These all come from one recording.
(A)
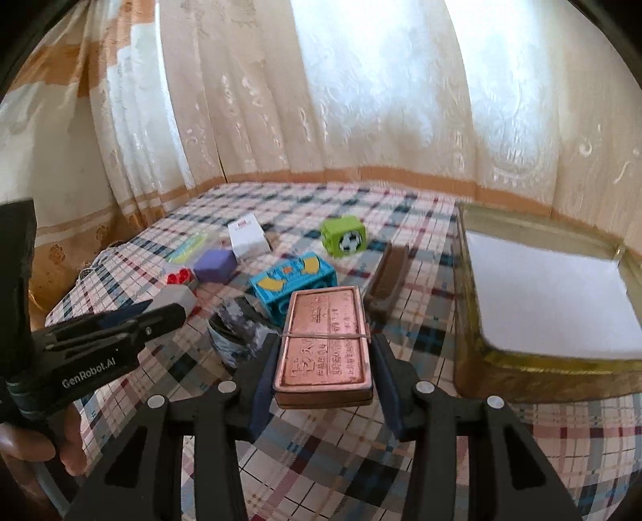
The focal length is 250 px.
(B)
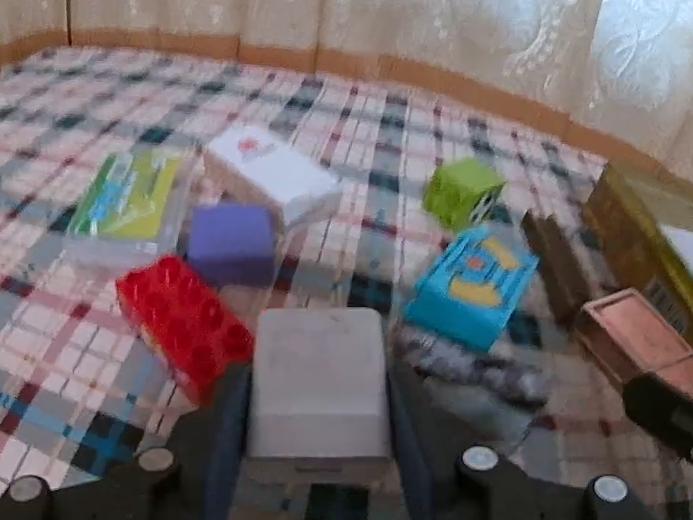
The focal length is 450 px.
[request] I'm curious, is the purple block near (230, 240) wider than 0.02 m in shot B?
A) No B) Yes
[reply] B)
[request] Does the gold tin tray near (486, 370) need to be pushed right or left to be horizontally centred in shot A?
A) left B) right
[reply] A)
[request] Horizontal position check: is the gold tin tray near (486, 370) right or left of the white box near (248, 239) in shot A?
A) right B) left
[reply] A)
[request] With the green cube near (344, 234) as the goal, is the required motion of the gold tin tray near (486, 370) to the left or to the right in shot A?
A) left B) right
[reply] A)
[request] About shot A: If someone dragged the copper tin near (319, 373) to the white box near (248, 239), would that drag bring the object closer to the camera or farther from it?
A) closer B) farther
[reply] B)
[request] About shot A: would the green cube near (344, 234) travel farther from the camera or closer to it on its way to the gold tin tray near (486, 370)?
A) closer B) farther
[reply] A)
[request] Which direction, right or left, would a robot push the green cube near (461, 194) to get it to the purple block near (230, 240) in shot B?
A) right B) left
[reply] B)
